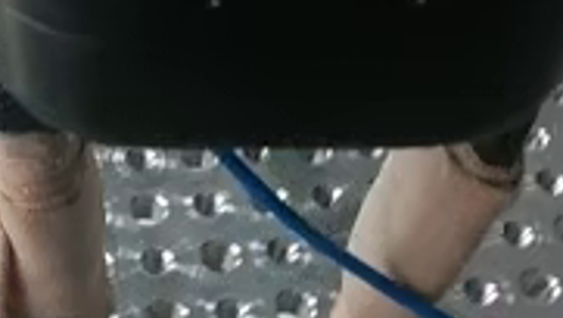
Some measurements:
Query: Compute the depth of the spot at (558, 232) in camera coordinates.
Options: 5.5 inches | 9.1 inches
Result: 9.1 inches
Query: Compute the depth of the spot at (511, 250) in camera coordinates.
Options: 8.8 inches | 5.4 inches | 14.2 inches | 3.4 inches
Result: 8.8 inches
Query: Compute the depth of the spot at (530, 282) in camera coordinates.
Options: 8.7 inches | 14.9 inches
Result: 8.7 inches
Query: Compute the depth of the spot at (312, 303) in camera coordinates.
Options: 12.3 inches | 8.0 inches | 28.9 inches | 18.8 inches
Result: 8.0 inches
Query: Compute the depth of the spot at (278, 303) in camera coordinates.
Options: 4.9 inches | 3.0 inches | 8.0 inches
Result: 8.0 inches
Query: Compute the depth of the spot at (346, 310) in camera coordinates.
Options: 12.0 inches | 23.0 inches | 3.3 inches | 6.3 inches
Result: 6.3 inches
